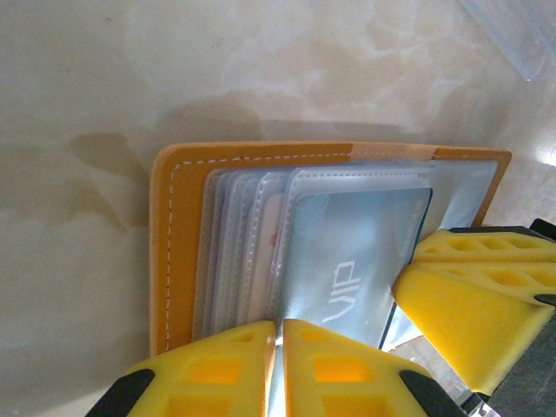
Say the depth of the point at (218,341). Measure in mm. 75 millimeters
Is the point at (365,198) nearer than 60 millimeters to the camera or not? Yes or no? No
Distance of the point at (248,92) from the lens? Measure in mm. 75 millimeters
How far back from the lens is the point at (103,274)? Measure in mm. 72 millimeters
